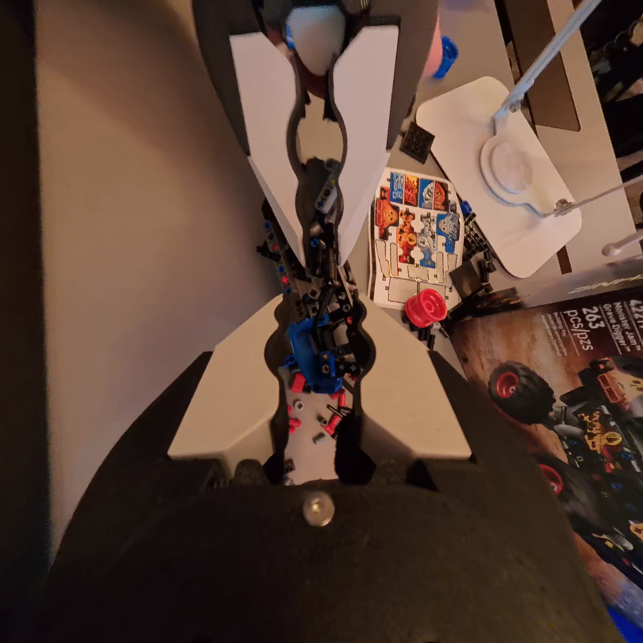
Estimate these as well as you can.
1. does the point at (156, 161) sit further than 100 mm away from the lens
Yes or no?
yes
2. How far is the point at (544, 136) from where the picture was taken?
about 359 mm
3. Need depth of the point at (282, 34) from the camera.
about 116 mm
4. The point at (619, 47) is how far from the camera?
about 1329 mm
